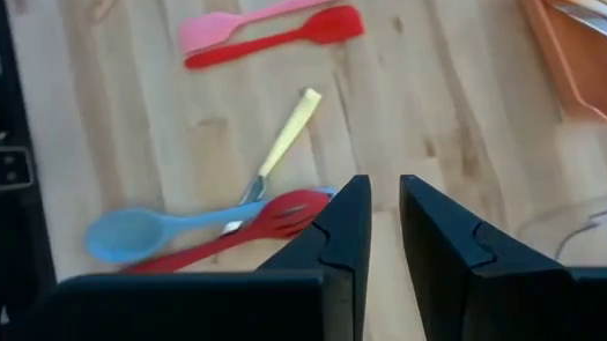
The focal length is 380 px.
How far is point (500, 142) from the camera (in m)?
0.416
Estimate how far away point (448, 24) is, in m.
0.428
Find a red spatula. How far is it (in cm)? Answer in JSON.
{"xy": [278, 38], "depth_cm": 43.3}
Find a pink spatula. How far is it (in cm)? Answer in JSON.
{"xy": [266, 14], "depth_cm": 43.6}
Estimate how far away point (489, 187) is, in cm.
41.3
